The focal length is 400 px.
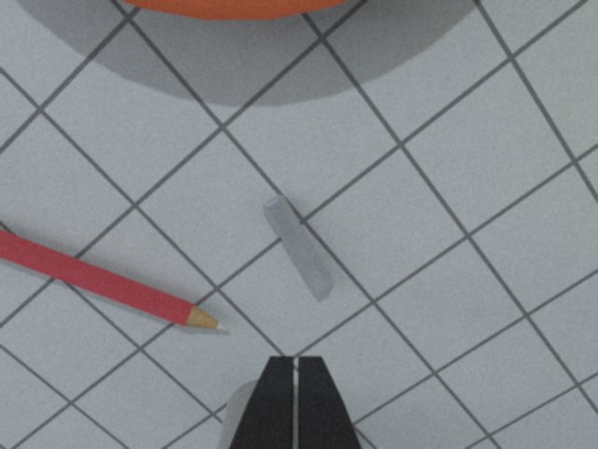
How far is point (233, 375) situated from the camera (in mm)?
159

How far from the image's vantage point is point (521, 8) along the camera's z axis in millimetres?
118

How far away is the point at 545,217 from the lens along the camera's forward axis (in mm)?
138

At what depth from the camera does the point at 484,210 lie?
137 millimetres

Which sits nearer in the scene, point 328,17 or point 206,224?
point 328,17

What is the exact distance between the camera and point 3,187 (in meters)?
0.14

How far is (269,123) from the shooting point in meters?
0.13

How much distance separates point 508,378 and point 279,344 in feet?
0.30

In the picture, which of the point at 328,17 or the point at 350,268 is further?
the point at 350,268

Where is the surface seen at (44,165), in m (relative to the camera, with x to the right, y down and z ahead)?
(-0.085, -0.020, 0.133)

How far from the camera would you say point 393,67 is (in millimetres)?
123

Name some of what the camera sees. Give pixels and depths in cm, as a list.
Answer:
- pencil (104, 282): 13.7 cm

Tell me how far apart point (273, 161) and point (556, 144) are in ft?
0.30

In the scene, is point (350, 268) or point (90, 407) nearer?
point (350, 268)

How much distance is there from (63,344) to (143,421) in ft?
0.15

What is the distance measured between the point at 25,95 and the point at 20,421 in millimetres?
133

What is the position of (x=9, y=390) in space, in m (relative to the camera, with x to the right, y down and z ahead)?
(-0.117, 0.067, 0.162)

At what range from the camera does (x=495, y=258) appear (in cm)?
14.3
